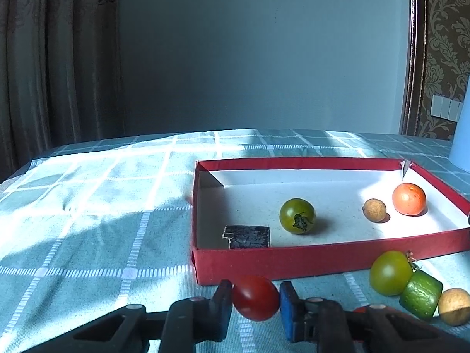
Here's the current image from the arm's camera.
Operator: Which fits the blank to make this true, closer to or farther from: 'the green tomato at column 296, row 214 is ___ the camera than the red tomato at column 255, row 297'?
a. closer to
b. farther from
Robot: b
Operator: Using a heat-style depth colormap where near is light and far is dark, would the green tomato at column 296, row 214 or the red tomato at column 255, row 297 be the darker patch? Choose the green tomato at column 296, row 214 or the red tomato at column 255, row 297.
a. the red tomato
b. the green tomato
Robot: b
